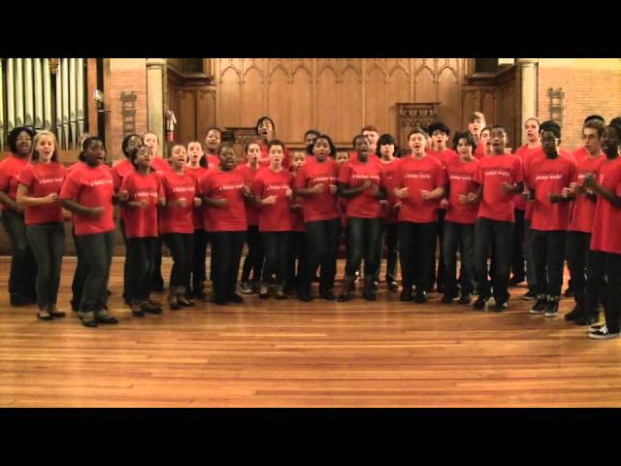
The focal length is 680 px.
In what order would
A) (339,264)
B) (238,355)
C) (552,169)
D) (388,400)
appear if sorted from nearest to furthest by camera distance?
(388,400)
(238,355)
(552,169)
(339,264)

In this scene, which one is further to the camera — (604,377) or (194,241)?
(194,241)

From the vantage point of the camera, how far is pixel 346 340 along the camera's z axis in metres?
4.86

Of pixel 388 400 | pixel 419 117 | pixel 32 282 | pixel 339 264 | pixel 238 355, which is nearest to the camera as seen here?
pixel 388 400

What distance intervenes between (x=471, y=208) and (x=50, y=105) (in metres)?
7.58

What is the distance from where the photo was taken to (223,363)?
426 cm

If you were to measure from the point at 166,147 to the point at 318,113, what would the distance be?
3.18 metres

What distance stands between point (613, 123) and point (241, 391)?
3375 mm

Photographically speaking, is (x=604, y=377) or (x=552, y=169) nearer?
(x=604, y=377)

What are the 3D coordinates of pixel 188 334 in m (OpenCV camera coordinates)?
(-0.90, 0.75, 5.08)

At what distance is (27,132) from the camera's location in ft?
20.5

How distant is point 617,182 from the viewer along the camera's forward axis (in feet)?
15.6

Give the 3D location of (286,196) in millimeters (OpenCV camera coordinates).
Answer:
(-223, -341, 6414)

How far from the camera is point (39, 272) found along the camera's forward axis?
5688mm

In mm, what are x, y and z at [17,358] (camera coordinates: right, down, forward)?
(-1896, 814, 4434)

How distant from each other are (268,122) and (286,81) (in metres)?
6.18

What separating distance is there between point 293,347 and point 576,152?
3228 millimetres

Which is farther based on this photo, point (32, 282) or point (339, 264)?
point (339, 264)

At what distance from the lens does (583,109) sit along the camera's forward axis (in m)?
10.6

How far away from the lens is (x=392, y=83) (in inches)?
503

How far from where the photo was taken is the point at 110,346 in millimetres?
4738

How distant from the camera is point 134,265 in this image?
18.6 feet

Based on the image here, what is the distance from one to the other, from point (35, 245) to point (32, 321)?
0.63 meters
